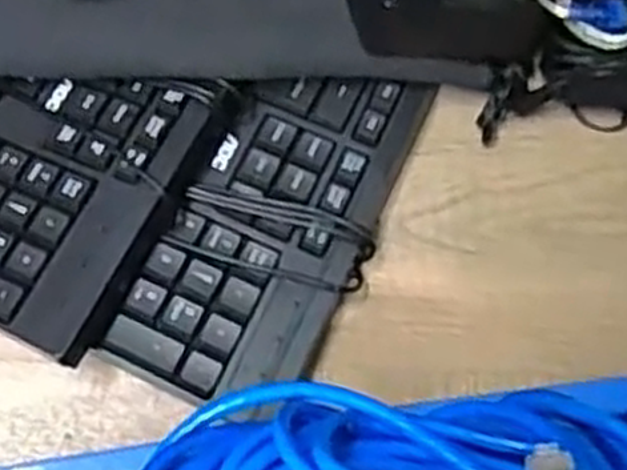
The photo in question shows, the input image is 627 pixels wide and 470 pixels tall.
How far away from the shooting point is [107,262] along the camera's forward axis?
456mm

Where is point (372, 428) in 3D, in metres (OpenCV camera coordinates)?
(0.020, 0.066, 0.370)

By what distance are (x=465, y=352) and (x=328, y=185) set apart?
0.100 metres

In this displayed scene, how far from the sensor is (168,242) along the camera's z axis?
1.582 feet

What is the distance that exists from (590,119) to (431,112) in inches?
3.13

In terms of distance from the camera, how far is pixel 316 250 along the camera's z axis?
486 mm

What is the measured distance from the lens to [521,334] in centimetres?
50.3

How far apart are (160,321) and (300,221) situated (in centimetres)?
7.9

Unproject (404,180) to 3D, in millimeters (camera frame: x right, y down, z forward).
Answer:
(45, -28, 526)

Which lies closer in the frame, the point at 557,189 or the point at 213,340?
the point at 213,340

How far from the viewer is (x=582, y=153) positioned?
535 mm

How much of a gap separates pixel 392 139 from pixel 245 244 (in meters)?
0.089

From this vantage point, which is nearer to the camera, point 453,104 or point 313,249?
point 313,249

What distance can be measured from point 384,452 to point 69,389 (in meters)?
0.185

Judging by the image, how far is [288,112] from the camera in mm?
507

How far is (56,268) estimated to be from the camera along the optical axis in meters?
0.456

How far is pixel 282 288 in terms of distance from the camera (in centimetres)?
48.1

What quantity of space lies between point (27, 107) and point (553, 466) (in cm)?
31.4

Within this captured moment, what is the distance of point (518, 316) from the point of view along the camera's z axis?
0.506 metres

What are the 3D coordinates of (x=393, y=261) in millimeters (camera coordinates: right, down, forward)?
(38, 12, 516)
